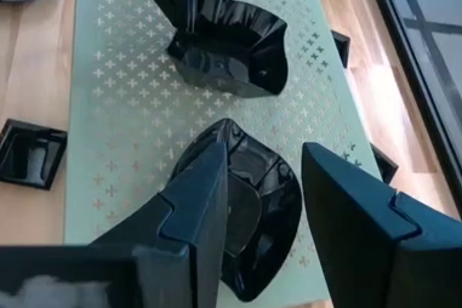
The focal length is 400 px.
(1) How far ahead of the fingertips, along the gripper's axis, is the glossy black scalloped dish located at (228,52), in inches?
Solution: 8.3
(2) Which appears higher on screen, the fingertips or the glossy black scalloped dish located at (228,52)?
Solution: the glossy black scalloped dish located at (228,52)
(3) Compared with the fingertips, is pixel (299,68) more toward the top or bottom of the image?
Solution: top
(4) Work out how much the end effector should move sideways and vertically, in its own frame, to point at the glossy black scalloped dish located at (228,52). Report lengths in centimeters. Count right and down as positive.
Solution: (-1.6, 2.1)
